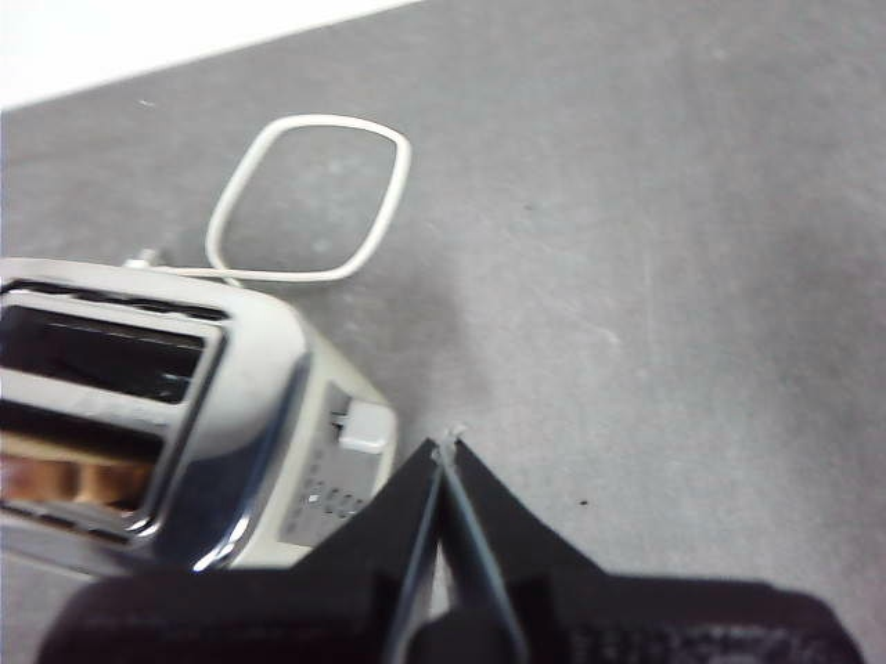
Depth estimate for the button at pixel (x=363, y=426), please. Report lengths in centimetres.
Around 34cm
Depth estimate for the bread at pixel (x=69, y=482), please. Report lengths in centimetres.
Around 28cm
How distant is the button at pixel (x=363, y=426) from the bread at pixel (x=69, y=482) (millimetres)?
Around 135mm
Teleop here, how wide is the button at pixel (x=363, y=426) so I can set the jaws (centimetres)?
Around 3cm
